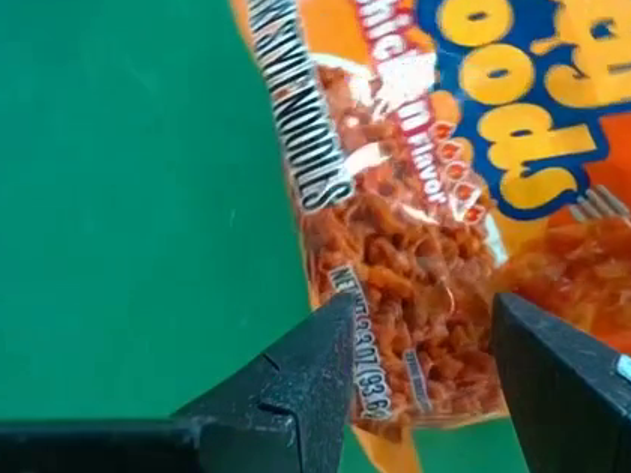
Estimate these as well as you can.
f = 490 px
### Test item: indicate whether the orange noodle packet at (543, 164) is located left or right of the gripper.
right

